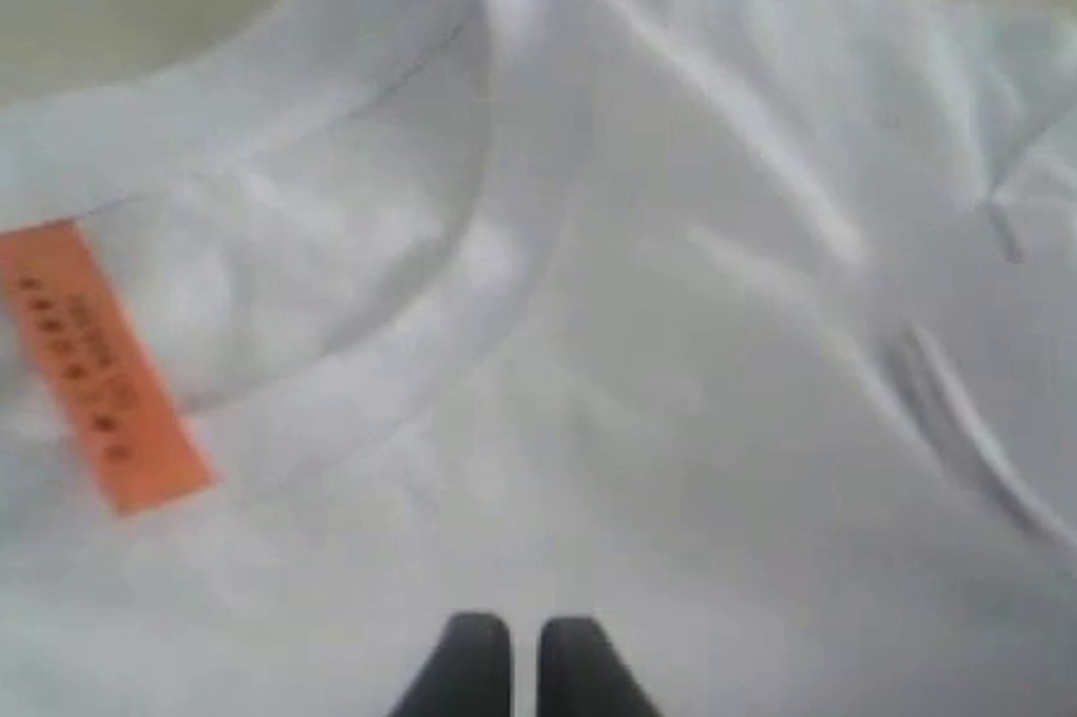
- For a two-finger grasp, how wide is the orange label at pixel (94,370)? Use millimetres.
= 14
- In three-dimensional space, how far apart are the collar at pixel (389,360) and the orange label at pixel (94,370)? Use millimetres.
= 44
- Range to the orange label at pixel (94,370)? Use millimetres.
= 165
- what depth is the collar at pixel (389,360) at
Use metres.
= 0.188
